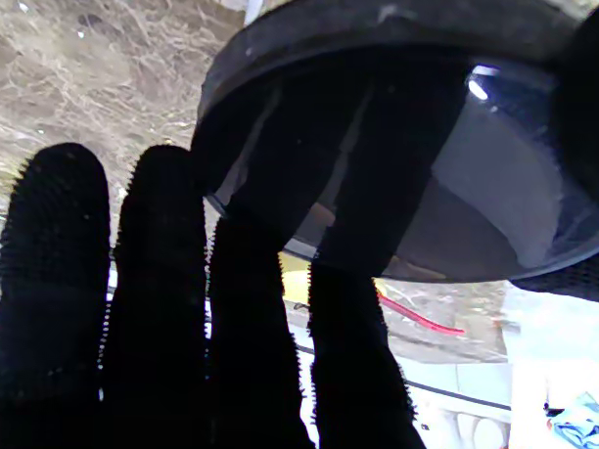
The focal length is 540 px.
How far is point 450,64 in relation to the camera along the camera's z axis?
0.08 metres

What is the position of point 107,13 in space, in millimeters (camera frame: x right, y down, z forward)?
(-75, -83, 205)

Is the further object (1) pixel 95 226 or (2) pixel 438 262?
(2) pixel 438 262

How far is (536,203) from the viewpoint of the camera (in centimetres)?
10.3

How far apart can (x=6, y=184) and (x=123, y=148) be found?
5.05 inches

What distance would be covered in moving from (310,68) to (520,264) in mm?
68

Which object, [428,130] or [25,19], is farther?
[25,19]

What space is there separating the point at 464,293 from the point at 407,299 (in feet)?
0.20

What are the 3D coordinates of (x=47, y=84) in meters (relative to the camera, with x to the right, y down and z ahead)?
(-0.122, -0.068, 0.252)

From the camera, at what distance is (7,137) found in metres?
0.31

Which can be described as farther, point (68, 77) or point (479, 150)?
point (68, 77)

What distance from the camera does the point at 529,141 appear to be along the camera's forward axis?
8.9 centimetres

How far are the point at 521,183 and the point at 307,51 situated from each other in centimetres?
4.6

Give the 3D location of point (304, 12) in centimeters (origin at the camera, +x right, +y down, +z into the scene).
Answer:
(0.1, -3.4, 8.7)

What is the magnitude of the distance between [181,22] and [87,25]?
0.04m

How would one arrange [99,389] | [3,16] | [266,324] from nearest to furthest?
[99,389]
[266,324]
[3,16]

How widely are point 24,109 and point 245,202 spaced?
0.694 feet

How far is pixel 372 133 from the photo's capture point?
0.09 metres

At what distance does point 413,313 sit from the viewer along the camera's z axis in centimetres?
59.6

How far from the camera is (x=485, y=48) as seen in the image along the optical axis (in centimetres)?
8.0

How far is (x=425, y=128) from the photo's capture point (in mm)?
91

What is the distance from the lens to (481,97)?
3.29 inches

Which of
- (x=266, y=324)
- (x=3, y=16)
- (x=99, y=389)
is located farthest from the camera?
(x=3, y=16)
